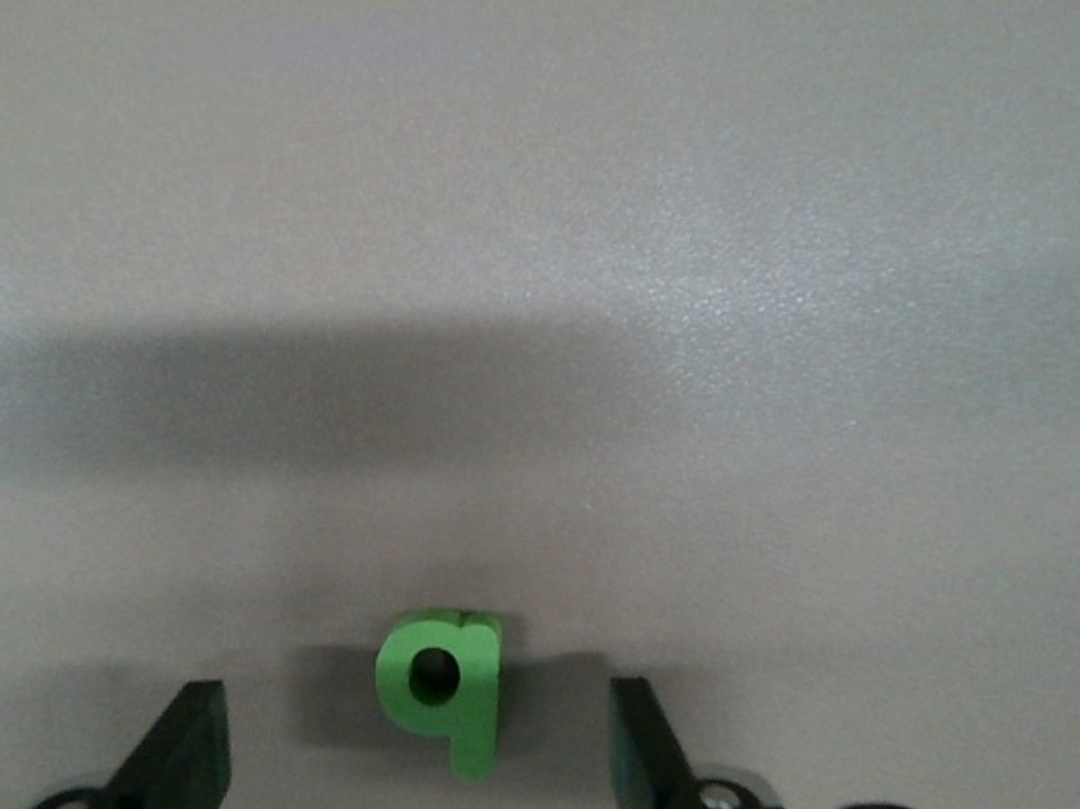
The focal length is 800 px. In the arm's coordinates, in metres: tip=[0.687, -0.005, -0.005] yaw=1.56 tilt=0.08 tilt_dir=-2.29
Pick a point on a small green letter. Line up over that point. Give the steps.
Small green letter: pixel (436, 667)
Going straight down, the gripper lands at: (418, 704)
Offset right in the image ≈ 0.004 m
Offset up in the image ≈ 0.008 m
Image right, in the arm's axes = (cos(yaw), sin(yaw)) = (cos(1.56), sin(1.56)) = (0.011, 1.000)
Image up, in the arm's axes = (-sin(yaw), cos(yaw)) = (-1.000, 0.011)
Move = offset right × image right + offset up × image up = 0.004 × (0.011, 1.000) + 0.008 × (-1.000, 0.011) = (-0.008, 0.004) m
Goal = tip + move = (0.687, -0.005) + (-0.008, 0.004) = (0.679, -0.001) m
Length of the move = √((-0.008)² + 0.004²) = 0.009 m
Lined up already (within 0.02 m)? 0.009 < 0.02, so yes
